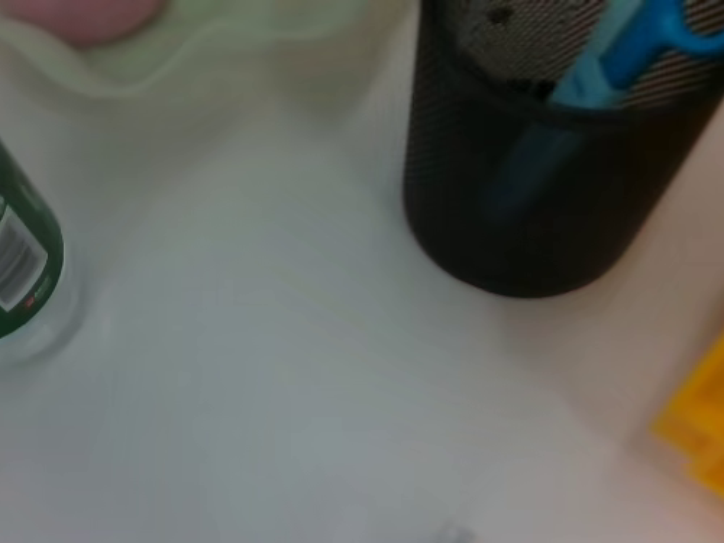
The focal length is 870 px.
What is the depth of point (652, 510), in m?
0.259
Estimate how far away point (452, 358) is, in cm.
27.9
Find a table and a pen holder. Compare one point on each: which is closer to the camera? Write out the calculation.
Table: at (232, 449), depth ~ 27.3 cm
Pen holder: at (550, 161), depth ~ 21.3 cm
Depths: 21.3 < 27.3
Closer to the camera: pen holder
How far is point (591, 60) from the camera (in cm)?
23.2
